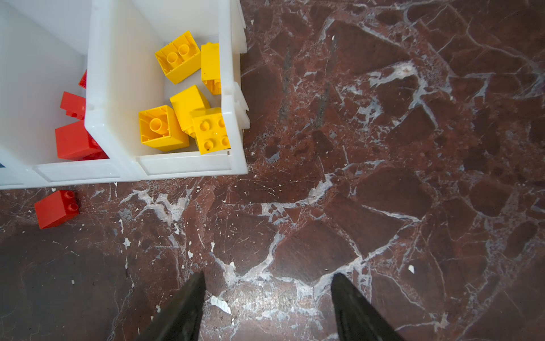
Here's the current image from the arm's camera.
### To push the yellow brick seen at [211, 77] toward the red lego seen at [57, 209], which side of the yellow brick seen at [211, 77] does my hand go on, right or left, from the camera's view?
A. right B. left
A

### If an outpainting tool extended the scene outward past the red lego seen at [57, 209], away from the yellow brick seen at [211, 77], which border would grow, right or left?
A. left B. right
A

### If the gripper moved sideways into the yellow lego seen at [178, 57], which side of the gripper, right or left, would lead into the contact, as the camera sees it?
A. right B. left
B

